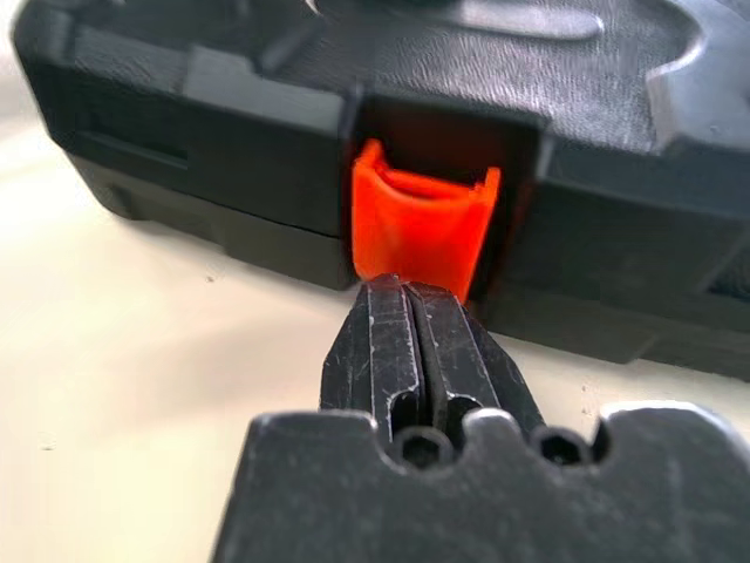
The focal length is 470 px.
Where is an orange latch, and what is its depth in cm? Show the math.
Pixel: (417, 225)
Edges: (353, 205), (484, 236)
Apparent span = sqrt((484 - 353)^2 + (236 - 205)^2) = 135 px
Physical span ≈ 2.7 cm
Distance from the camera = focal length * physical span / apparent span = 470 * 2.7 / 135 = 9.4 cm
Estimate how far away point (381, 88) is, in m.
0.091
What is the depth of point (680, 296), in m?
0.091
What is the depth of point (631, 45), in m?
0.110
